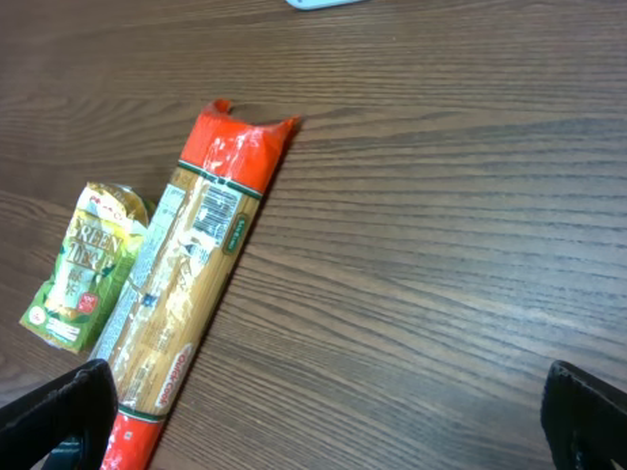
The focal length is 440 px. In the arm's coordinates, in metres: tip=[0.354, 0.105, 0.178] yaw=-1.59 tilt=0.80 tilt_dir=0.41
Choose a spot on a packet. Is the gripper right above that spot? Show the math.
Packet: at (67, 314)
Spot straight below the gripper: (454, 364)
Error right in the image ≈ -0.288 m
Error up in the image ≈ 0.032 m
Image right, in the arm's axes = (cos(yaw), sin(yaw)) = (cos(-1.59), sin(-1.59)) = (-0.019, -1.000)
Image up, in the arm's axes = (-sin(yaw), cos(yaw)) = (1.000, -0.019)
Move = error right · image right + error up · image up = -0.288 · (-0.019, -1.000) + 0.032 · (1.000, -0.019) = (0.037, 0.287) m
Target = tip + move = (0.354, 0.105) + (0.037, 0.287) = (0.391, 0.392) m
Length of the move = √(0.037² + 0.287²) = 0.289 m
Lined up (within 0.02 m)? 0.289 ≥ 0.02, so no
